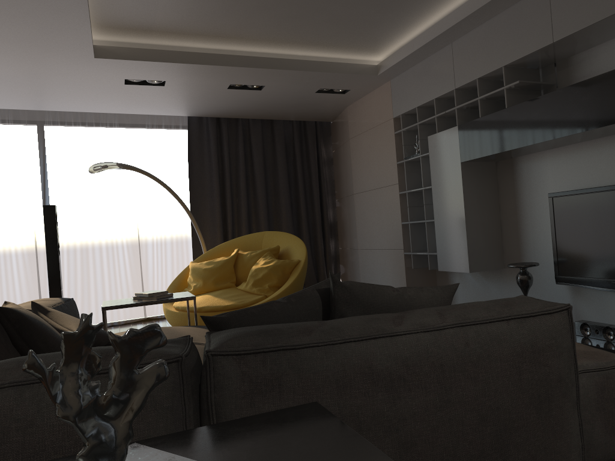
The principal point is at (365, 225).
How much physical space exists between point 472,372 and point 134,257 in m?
6.06

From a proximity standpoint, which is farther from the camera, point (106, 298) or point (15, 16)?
point (106, 298)

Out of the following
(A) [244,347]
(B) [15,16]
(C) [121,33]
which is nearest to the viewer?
(A) [244,347]

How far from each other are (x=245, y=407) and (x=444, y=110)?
4075 mm

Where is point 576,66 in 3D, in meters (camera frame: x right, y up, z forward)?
(1.54, 1.16, 3.86)

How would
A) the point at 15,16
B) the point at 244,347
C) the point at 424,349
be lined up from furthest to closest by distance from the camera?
the point at 15,16
the point at 424,349
the point at 244,347

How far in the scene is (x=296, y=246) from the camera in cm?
529

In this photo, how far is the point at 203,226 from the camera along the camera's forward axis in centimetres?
671

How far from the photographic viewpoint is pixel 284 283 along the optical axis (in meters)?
4.96

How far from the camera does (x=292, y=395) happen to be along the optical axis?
1.29 meters

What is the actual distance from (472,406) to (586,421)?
70 cm

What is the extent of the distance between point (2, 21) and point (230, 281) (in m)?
2.77

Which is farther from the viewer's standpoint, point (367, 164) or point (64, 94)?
point (367, 164)

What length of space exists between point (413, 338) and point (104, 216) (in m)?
6.07

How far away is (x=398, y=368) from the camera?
137 centimetres

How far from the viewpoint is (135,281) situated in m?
6.59

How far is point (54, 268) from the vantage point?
3.56 meters

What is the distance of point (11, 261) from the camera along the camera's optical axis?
5956 millimetres

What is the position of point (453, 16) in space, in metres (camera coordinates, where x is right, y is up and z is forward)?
(0.69, 1.65, 4.18)

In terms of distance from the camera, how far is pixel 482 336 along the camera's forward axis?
57.2 inches

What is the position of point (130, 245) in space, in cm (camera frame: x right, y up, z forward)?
(-293, -25, 657)

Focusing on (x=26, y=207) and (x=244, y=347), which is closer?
(x=244, y=347)

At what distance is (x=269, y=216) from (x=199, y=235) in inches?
55.2
